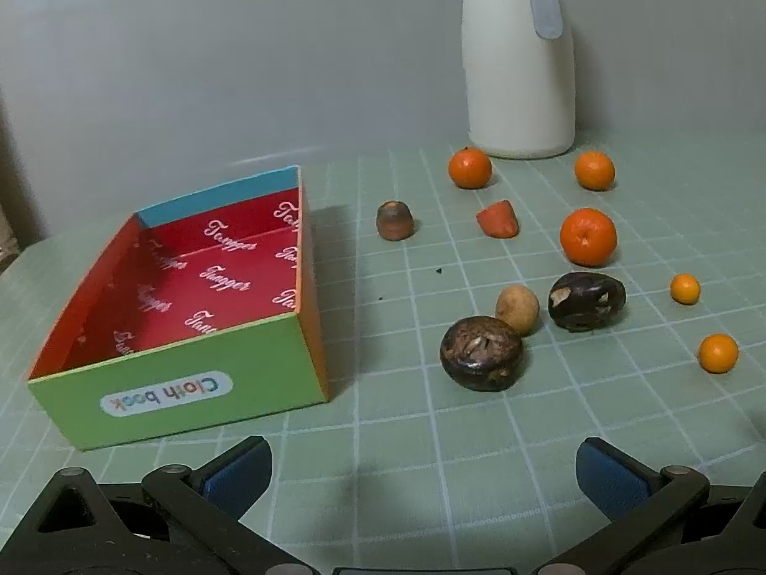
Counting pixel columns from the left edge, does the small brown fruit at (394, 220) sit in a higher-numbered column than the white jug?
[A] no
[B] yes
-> A
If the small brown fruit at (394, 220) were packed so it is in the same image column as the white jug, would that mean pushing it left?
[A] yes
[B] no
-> B
